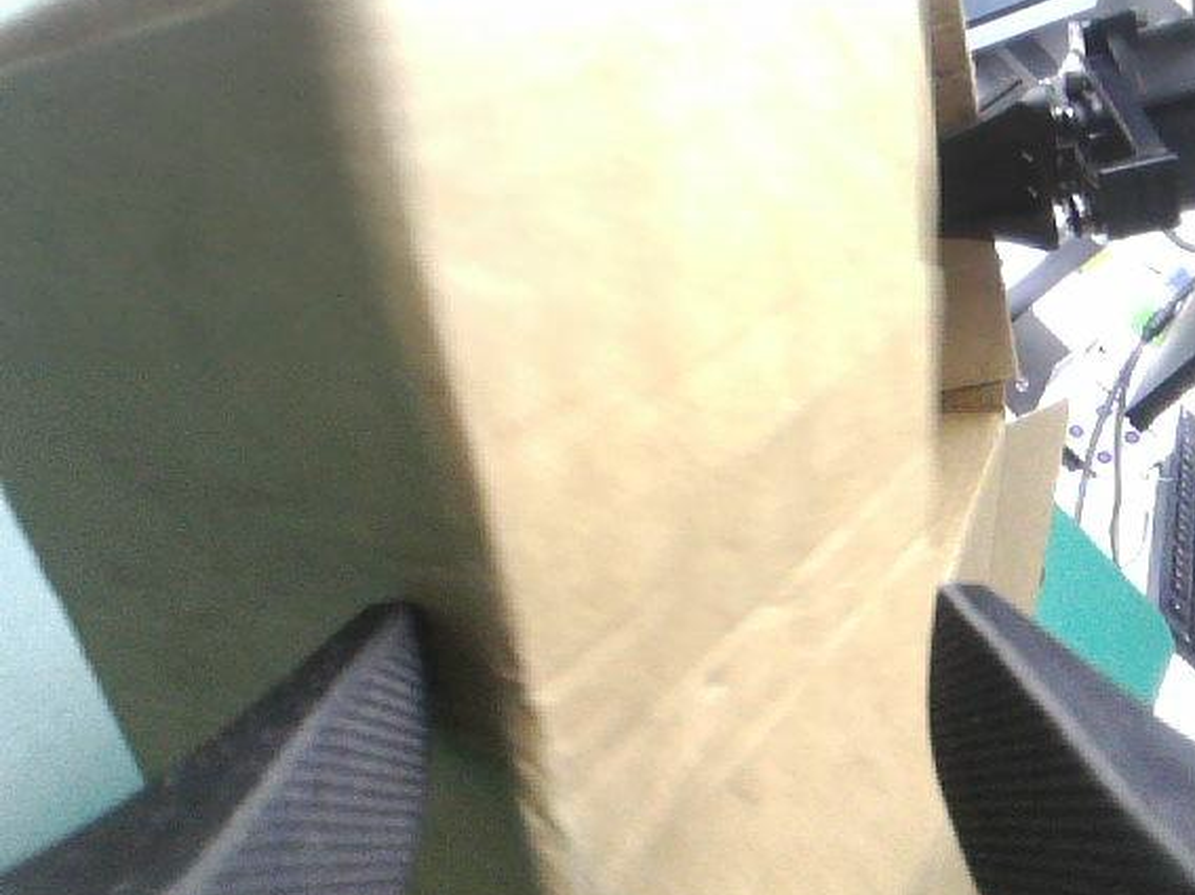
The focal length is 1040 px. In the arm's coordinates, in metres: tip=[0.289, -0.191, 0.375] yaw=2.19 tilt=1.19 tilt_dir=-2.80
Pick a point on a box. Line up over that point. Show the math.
Box: at (502, 297)
Where the gripper would land: (618, 713)
Offset right in the picture ≈ -0.035 m
Offset up in the picture ≈ 0.023 m
Picture right, in the arm's axes = (cos(yaw), sin(yaw)) = (cos(2.19), sin(2.19)) = (-0.580, 0.814)
Picture up, in the arm's axes = (-sin(yaw), cos(yaw)) = (-0.814, -0.580)
Move = offset right · picture right + offset up · picture up = -0.035 · (-0.580, 0.814) + 0.023 · (-0.814, -0.580) = (0.002, -0.042) m
Goal = tip + move = (0.289, -0.191) + (0.002, -0.042) = (0.291, -0.233) m
Length of the move = √(0.002² + (-0.042)²) = 0.042 m
Lined up to begin with (within 0.02 m)? 0.042 ≥ 0.02, so no
